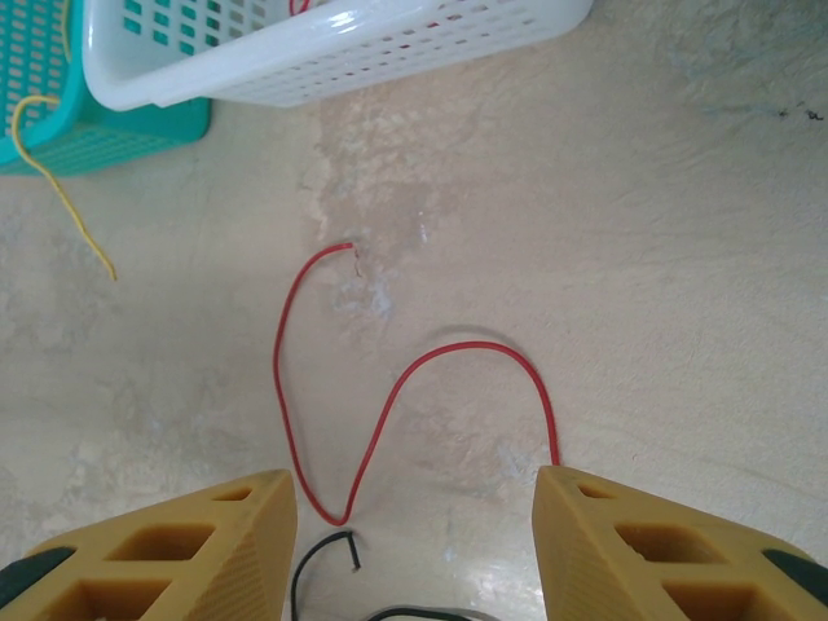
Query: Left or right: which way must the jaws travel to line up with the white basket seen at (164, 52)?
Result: left
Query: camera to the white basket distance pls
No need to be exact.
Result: 273 millimetres
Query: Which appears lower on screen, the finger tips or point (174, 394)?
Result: the finger tips
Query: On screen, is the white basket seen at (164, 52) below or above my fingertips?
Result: above
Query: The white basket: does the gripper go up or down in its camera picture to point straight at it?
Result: up
